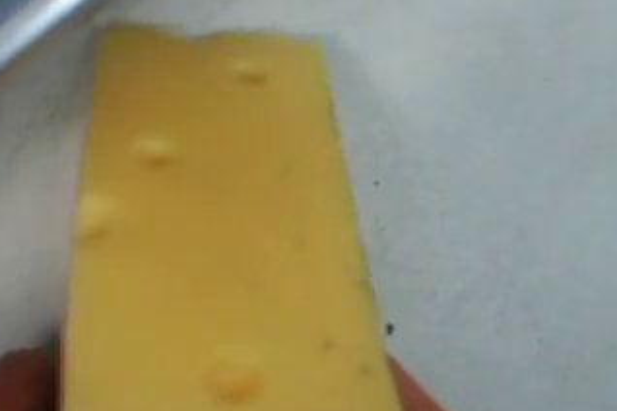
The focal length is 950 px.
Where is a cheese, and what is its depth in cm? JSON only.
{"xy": [231, 400], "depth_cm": 9.2}
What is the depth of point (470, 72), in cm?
14.5
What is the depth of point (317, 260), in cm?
10.4
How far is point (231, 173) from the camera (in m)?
0.113
